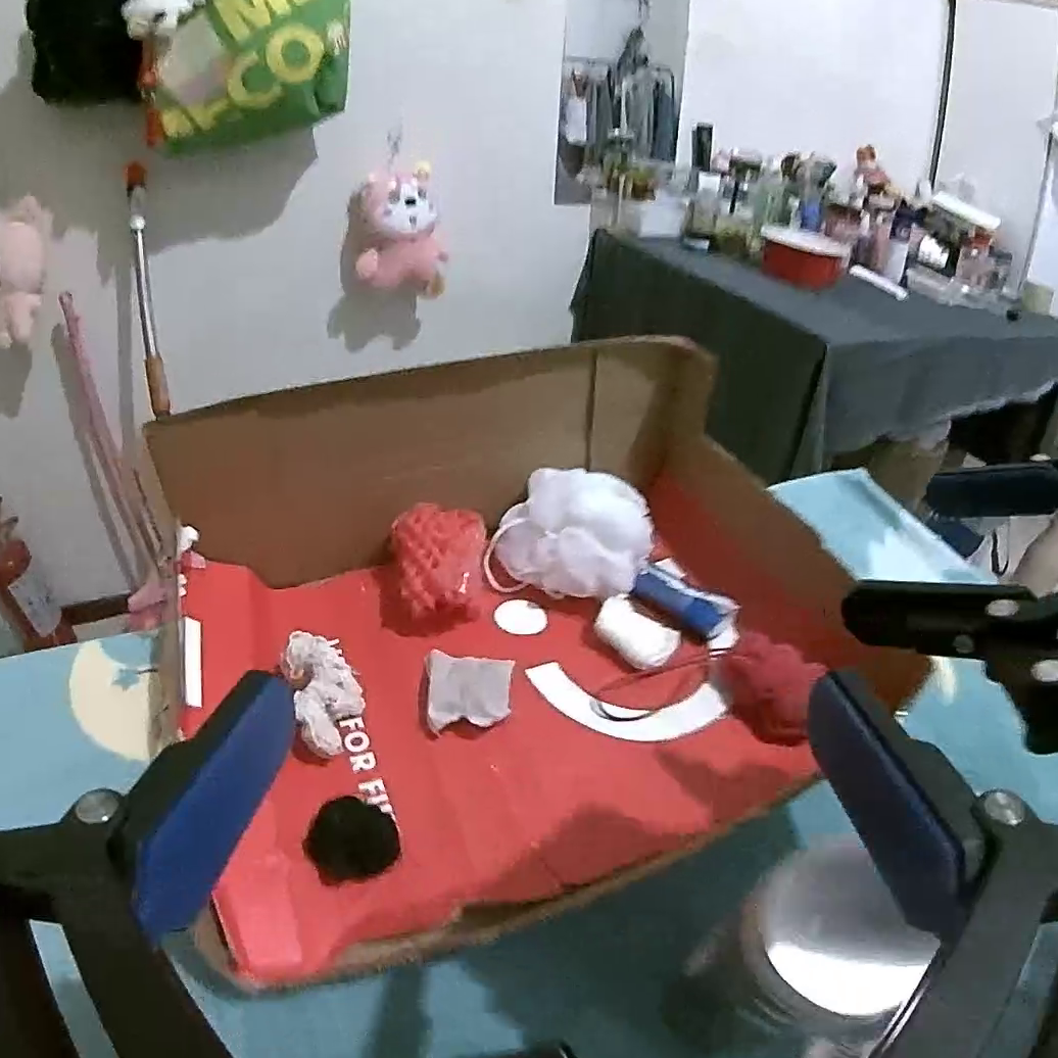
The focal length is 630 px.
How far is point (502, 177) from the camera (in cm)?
109.9
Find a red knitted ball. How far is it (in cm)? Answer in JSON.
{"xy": [773, 687], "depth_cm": 30.6}
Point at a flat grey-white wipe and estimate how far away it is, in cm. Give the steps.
Location: (467, 689)
Edge pixels: (426, 690), (509, 690)
Apparent size = 509 − 426 = 83 px
Physical size ≈ 4.3 cm
Distance = focal length × physical size / apparent size = 630 × 4.3 / 83 = 32.6 cm
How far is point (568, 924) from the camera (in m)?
0.226
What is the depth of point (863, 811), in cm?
8.2
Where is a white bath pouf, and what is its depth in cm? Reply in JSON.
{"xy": [579, 529], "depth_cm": 37.2}
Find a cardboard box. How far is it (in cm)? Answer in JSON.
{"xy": [365, 442], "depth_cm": 35.5}
